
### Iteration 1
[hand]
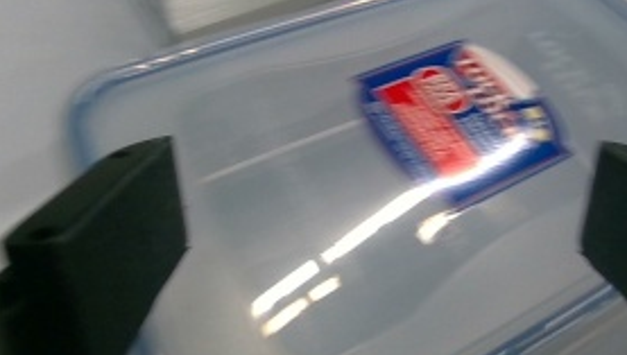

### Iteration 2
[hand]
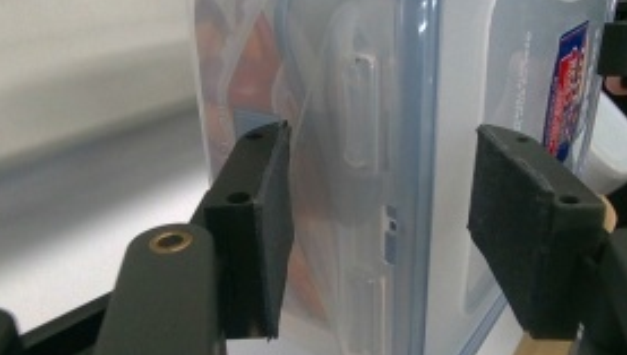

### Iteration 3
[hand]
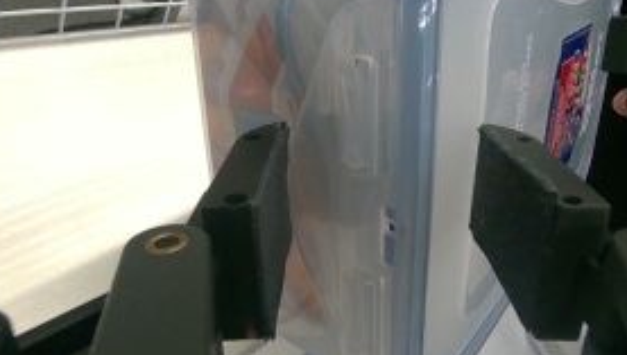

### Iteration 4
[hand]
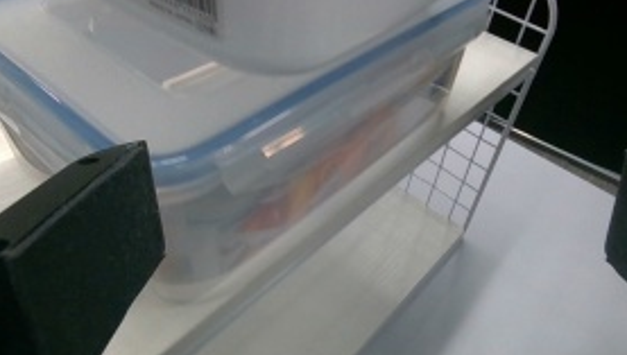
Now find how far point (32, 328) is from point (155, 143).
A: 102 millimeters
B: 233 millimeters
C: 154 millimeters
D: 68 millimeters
D: 68 millimeters

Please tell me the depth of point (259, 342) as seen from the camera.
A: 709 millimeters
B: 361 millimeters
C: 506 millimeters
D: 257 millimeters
B: 361 millimeters

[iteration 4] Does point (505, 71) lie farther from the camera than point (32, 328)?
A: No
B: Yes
B: Yes

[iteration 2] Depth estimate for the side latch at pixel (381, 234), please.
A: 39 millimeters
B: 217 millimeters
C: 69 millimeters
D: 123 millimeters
D: 123 millimeters

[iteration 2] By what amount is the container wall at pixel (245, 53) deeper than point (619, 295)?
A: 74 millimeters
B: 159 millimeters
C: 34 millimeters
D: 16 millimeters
A: 74 millimeters

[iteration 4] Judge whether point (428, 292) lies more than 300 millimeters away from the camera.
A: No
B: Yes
B: Yes

